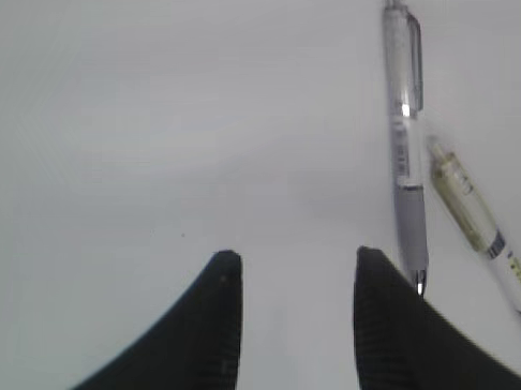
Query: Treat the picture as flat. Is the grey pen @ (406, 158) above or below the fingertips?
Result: above
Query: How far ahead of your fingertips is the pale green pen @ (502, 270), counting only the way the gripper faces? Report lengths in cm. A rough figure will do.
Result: 11
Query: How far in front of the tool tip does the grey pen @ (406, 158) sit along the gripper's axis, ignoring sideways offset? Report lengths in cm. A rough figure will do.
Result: 12
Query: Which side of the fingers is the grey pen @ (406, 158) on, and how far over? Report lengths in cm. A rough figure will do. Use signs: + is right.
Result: +5
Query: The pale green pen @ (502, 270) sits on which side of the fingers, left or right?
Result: right
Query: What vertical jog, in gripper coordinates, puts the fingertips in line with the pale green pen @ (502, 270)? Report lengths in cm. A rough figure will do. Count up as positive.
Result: -7
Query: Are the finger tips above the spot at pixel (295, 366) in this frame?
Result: yes
